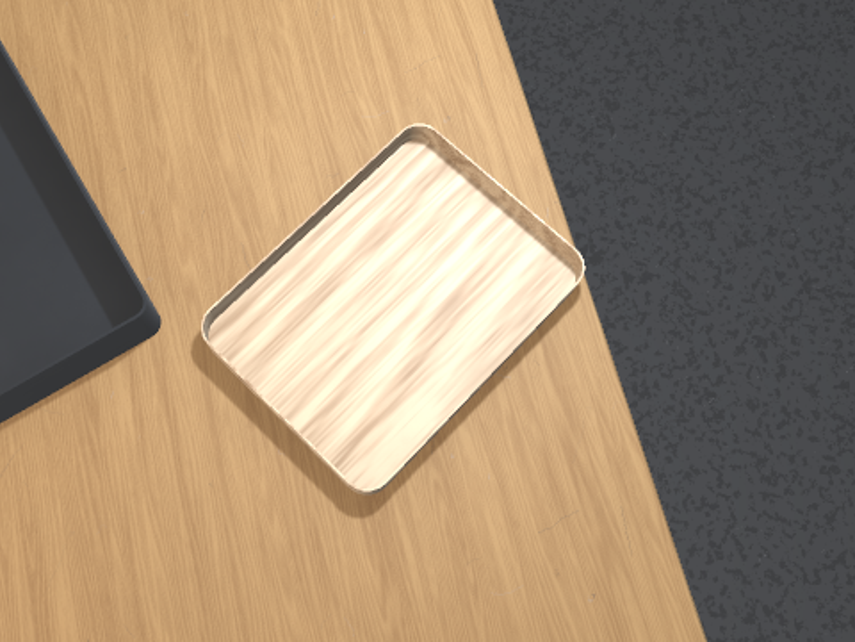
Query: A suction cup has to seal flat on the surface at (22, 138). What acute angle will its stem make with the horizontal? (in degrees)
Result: About 90 degrees
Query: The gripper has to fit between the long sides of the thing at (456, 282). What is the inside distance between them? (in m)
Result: About 0.181 m
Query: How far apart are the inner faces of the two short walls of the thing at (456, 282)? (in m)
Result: About 0.245 m
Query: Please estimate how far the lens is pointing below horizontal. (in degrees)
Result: About 72 degrees
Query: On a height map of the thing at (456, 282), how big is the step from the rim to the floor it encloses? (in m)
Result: About 0.023 m
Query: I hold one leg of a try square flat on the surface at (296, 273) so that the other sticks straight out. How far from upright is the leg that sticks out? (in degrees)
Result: About 0 degrees
